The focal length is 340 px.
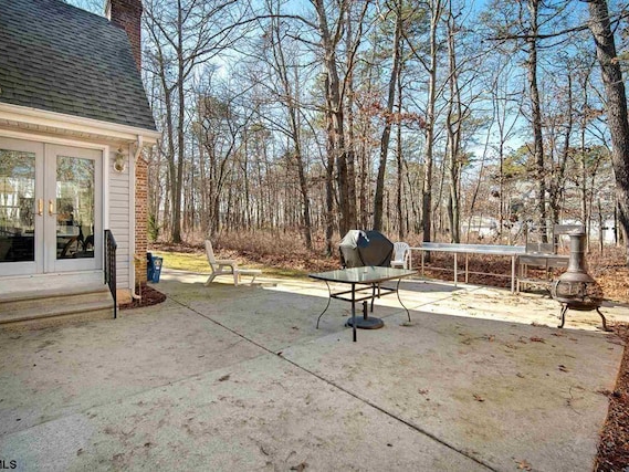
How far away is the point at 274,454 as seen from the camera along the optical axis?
6.23 ft

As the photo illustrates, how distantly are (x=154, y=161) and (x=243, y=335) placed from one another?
2010cm

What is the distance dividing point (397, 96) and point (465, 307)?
455 inches

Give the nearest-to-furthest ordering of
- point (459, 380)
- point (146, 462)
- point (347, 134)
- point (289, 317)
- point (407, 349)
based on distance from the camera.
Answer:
point (146, 462), point (459, 380), point (407, 349), point (289, 317), point (347, 134)

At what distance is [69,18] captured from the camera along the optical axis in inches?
267

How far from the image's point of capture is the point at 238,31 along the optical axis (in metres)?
7.91

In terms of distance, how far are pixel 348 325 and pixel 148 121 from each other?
488 centimetres

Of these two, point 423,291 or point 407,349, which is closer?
point 407,349

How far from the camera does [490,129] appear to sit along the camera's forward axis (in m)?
17.0

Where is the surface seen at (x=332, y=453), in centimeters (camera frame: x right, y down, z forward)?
(10, 125, 192)

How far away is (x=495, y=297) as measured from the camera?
20.2ft

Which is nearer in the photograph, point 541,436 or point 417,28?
point 541,436

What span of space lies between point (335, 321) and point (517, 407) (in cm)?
254

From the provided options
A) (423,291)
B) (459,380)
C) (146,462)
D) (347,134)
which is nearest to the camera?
(146,462)

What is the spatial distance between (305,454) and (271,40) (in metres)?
9.50

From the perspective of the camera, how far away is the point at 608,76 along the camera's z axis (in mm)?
7382

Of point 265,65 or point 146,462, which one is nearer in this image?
point 146,462

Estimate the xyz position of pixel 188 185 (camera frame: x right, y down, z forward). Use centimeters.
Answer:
(-884, -356, 2341)

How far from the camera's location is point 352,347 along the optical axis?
363cm

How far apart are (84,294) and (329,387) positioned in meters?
4.04

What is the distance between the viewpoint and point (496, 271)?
9.33 m

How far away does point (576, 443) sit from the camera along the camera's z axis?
2030 mm

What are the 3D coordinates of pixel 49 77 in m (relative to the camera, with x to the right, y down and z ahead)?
(-4.15, -2.47, 5.20)
